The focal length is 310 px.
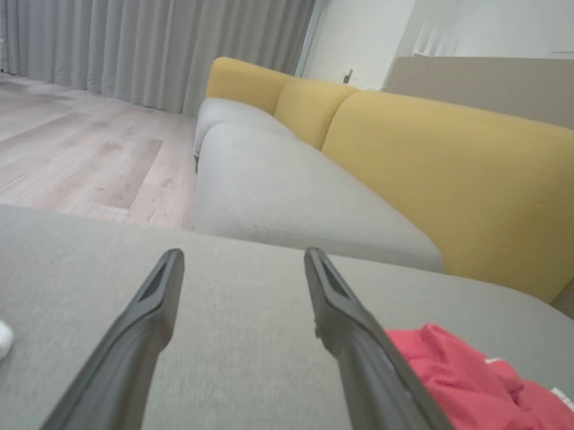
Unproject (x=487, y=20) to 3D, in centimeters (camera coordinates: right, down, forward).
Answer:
(97.8, -95.4, 165.5)

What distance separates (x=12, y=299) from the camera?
217mm

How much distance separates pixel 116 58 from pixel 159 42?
1.570 ft

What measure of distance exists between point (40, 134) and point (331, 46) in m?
2.344

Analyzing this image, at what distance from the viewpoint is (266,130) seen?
63.24 inches

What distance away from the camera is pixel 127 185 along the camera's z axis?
1.358 metres

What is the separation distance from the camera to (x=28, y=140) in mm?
1448

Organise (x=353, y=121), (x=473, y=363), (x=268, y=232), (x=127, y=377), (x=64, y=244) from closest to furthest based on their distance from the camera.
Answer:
(x=127, y=377)
(x=473, y=363)
(x=64, y=244)
(x=268, y=232)
(x=353, y=121)

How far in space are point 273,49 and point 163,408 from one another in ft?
12.545

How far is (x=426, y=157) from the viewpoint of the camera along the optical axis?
1.007 meters

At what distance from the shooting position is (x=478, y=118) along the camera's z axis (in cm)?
92.5

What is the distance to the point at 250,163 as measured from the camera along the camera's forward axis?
905mm

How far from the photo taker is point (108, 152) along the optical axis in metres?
1.657

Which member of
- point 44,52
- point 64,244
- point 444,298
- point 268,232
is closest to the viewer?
point 64,244

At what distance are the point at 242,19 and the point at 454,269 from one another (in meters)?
3.402

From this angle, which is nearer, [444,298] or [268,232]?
[444,298]

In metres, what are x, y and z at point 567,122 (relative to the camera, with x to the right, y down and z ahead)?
(0.791, -0.263, 0.965)

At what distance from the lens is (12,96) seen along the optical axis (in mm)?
2090

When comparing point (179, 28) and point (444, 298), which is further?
point (179, 28)

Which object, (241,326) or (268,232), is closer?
(241,326)

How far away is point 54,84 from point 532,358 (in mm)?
4081

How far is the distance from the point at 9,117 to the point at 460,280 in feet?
7.863

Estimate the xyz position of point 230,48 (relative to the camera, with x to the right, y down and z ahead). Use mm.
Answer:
(-606, -1795, 3347)
